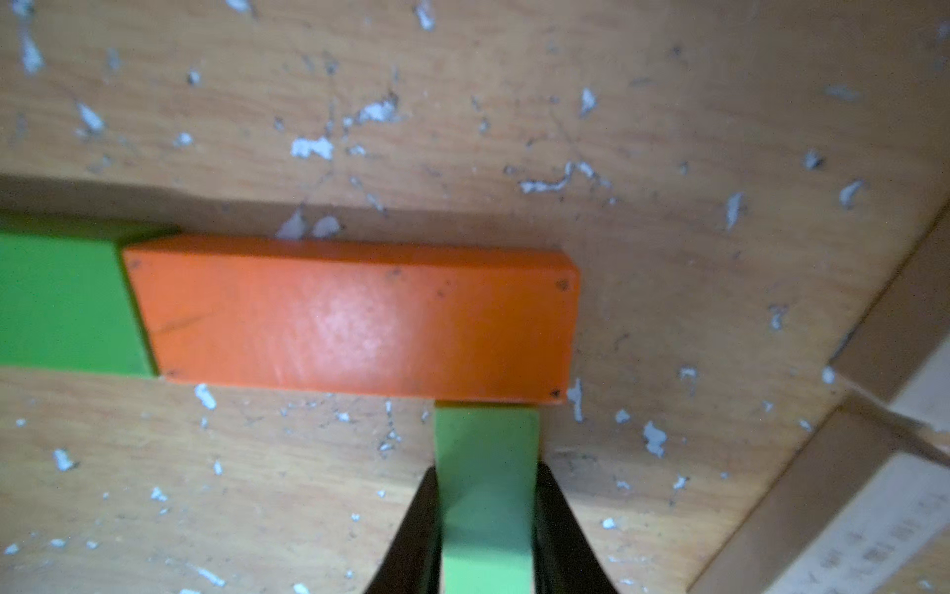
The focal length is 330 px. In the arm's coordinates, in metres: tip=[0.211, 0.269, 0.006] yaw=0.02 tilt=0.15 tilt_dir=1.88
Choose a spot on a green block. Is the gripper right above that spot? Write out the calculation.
Green block: at (486, 441)
Where the gripper would land: (483, 483)
Offset right in the image ≈ 0.001 m
Offset up in the image ≈ 0.022 m
Image right, in the arm's axes = (cos(yaw), sin(yaw)) = (cos(0.02), sin(0.02)) = (1.000, 0.020)
Image up, in the arm's axes = (-sin(yaw), cos(yaw)) = (-0.020, 1.000)
Move = offset right × image right + offset up × image up = 0.001 × (1.000, 0.020) + 0.022 × (-0.020, 1.000) = (0.001, 0.022) m
Goal = tip + move = (0.211, 0.269) + (0.001, 0.022) = (0.212, 0.291) m
Distance to move = √(0.001² + 0.022²) = 0.022 m
Lined up (within 0.02 m)? 0.022 ≥ 0.02, so no
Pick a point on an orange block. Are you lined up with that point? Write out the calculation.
Orange block: at (360, 319)
Where the gripper would land: (483, 483)
Offset right in the image ≈ -0.024 m
Offset up in the image ≈ 0.052 m
Image right, in the arm's axes = (cos(yaw), sin(yaw)) = (cos(0.02), sin(0.02)) = (1.000, 0.020)
Image up, in the arm's axes = (-sin(yaw), cos(yaw)) = (-0.020, 1.000)
Move = offset right × image right + offset up × image up = -0.024 × (1.000, 0.020) + 0.052 × (-0.020, 1.000) = (-0.025, 0.052) m
Goal = tip + move = (0.211, 0.269) + (-0.025, 0.052) = (0.186, 0.321) m
Distance to move = √((-0.025)² + 0.052²) = 0.058 m
Lined up (within 0.02 m)? 0.058 ≥ 0.02, so no
